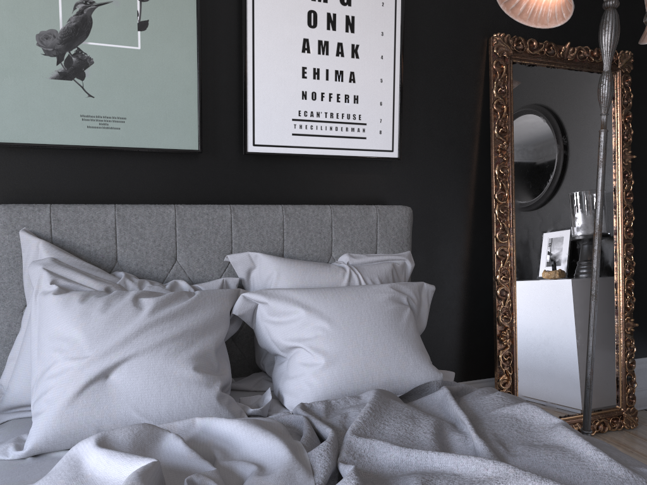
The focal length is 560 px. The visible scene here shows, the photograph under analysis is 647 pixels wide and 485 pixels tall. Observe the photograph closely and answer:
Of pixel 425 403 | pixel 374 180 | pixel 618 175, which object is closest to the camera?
pixel 425 403

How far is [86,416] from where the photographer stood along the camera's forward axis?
5.32ft

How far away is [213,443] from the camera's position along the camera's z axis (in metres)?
1.39

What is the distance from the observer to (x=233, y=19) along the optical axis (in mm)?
2454

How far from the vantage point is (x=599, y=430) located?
10.4 feet

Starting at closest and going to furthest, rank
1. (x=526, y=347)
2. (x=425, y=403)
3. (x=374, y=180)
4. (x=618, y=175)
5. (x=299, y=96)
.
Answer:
(x=425, y=403), (x=299, y=96), (x=374, y=180), (x=526, y=347), (x=618, y=175)

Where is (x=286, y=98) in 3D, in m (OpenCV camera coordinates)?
(-0.17, -0.70, 2.52)

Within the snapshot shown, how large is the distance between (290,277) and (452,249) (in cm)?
109

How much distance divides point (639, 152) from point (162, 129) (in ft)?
9.22

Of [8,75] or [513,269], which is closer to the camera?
[8,75]

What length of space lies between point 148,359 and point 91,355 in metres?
0.16

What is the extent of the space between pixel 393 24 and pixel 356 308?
1.46 m

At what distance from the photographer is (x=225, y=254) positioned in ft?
7.76

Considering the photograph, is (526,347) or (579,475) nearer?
(579,475)

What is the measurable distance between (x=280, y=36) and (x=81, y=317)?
148cm

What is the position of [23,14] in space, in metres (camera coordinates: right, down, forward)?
(-1.13, -0.91, 2.12)

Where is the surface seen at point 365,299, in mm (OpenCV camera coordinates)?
(158, 173, 2102)

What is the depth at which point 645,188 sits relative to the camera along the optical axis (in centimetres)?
346

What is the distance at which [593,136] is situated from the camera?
3181 millimetres

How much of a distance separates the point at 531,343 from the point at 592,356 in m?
0.53

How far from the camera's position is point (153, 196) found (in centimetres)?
240

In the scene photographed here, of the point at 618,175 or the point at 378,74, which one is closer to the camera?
the point at 378,74

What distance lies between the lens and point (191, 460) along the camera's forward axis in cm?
124
